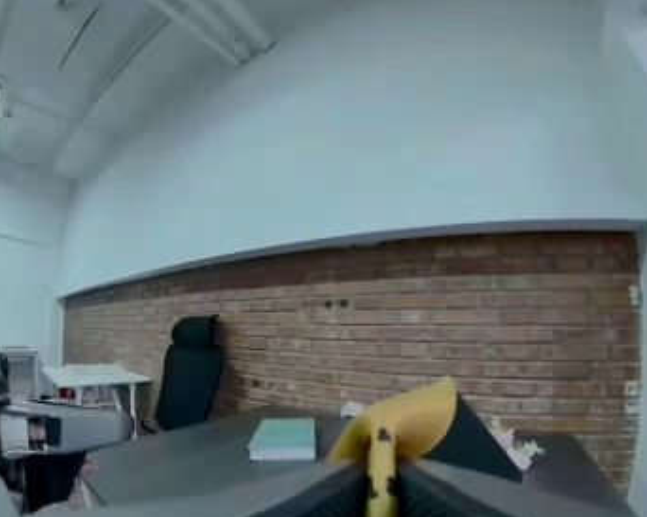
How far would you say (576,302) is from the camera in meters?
0.68

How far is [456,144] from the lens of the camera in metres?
0.90

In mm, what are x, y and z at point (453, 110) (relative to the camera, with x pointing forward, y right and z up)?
(943, 442, 558)

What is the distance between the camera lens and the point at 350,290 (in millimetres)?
1111

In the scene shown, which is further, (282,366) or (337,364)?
(282,366)

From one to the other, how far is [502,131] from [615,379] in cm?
90.7

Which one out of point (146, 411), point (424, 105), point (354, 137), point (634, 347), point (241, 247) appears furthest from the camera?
point (146, 411)

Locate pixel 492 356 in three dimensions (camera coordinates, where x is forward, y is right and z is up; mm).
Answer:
(772, 542, -308)

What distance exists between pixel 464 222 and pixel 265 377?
104.3 cm

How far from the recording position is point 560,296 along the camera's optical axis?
2.318 feet

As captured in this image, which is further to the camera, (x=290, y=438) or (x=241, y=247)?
(x=241, y=247)

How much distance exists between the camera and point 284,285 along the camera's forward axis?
1.30m

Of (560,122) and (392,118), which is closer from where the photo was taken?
(560,122)

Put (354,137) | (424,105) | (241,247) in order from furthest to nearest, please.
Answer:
(241,247)
(354,137)
(424,105)

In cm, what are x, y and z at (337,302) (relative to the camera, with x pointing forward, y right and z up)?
(112.9, 5.4, -17.1)

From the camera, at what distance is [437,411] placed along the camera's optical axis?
0.11 m

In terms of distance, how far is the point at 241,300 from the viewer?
1.42 m

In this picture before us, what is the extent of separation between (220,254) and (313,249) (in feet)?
1.57

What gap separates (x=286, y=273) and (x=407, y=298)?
0.57 meters

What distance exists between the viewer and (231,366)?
1.36 meters

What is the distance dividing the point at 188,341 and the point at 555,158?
1729 mm

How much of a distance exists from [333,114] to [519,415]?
1376mm

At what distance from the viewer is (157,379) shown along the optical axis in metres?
1.71
